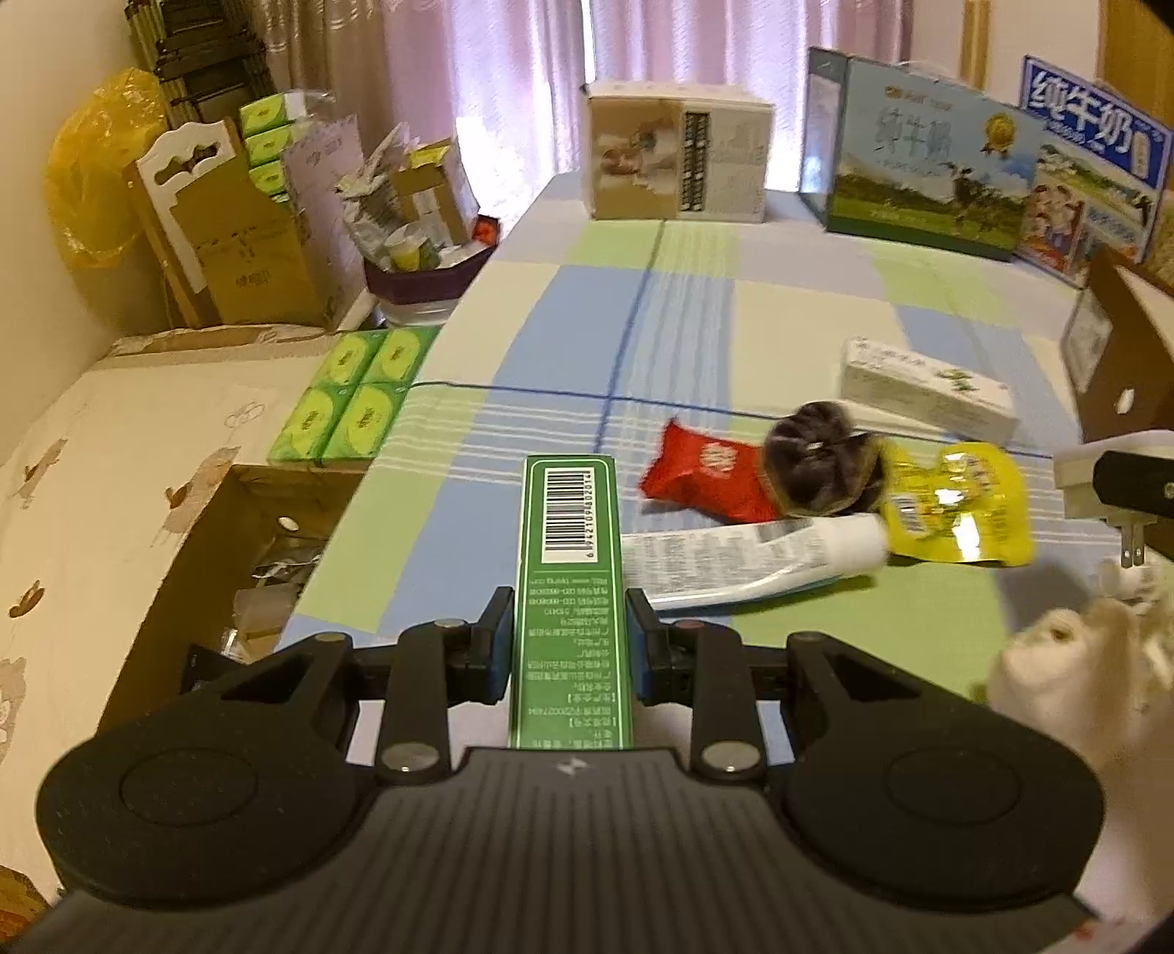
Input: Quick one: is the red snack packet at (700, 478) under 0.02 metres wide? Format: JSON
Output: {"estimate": false}
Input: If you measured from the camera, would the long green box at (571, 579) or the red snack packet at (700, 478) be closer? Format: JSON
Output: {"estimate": "long green box"}
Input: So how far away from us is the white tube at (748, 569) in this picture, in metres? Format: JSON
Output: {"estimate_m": 0.221}
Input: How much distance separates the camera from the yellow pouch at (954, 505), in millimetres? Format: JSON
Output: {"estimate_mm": 238}
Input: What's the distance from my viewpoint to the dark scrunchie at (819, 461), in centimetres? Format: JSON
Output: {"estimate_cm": 23.9}
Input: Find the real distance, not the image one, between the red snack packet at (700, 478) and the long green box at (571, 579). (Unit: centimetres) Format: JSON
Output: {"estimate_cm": 12.0}
